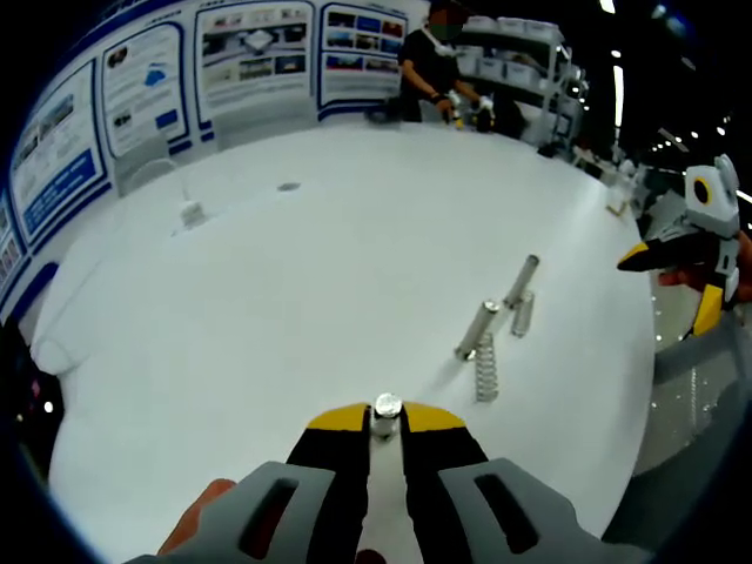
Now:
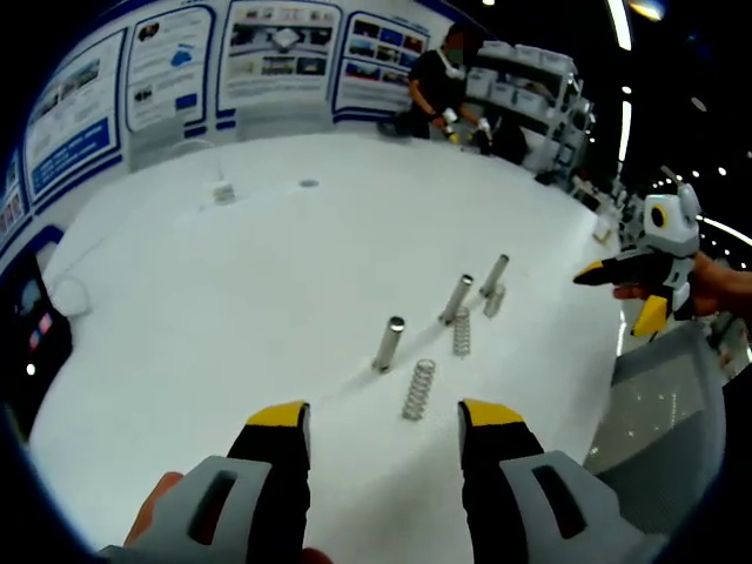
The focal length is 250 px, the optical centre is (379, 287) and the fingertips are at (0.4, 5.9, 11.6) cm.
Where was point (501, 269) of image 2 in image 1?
[530, 273]
